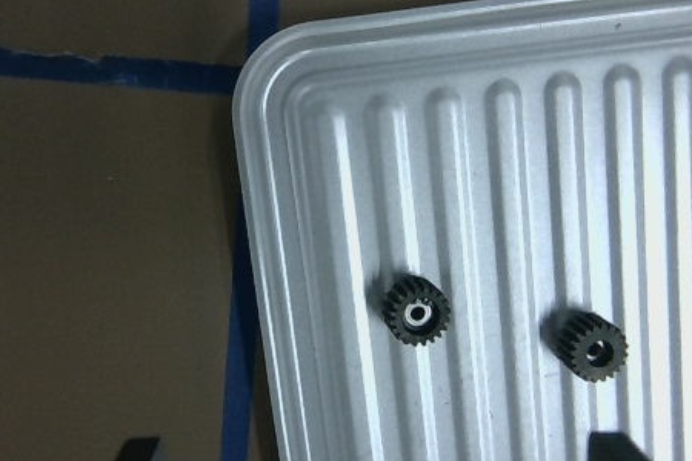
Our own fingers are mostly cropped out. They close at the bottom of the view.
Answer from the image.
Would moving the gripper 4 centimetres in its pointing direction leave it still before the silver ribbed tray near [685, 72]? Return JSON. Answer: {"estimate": true}
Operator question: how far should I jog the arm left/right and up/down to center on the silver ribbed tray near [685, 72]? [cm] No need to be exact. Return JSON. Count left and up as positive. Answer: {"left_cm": -11, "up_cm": 9}
